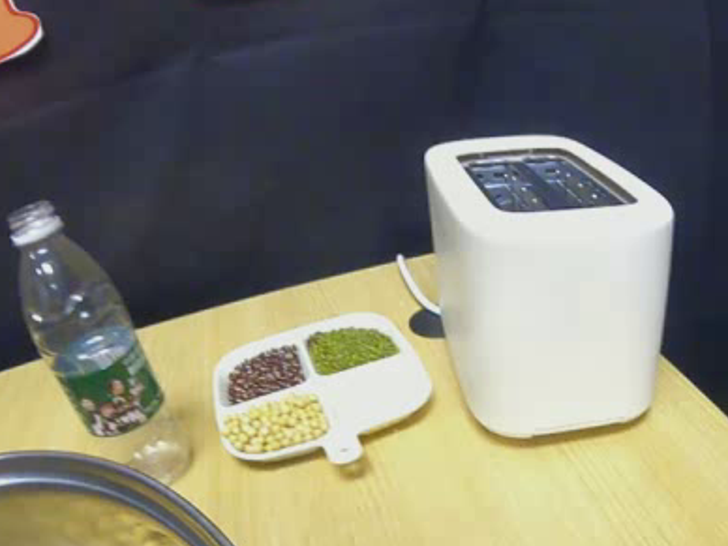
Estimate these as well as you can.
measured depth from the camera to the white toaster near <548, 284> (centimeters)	31.1
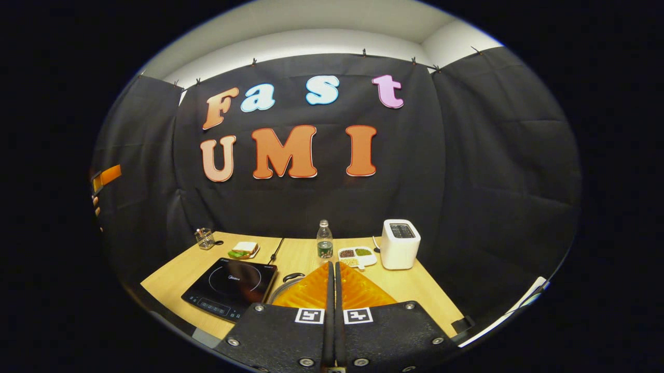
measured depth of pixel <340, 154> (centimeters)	86.9
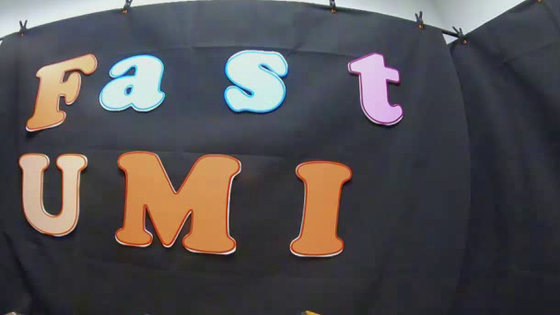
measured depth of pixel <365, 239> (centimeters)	84.0
